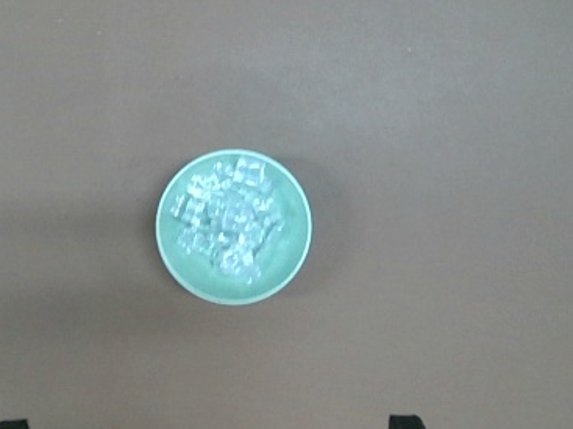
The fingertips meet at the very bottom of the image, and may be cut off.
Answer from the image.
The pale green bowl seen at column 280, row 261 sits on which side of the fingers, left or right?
right
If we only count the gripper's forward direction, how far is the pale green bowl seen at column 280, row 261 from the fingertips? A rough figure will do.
15 in
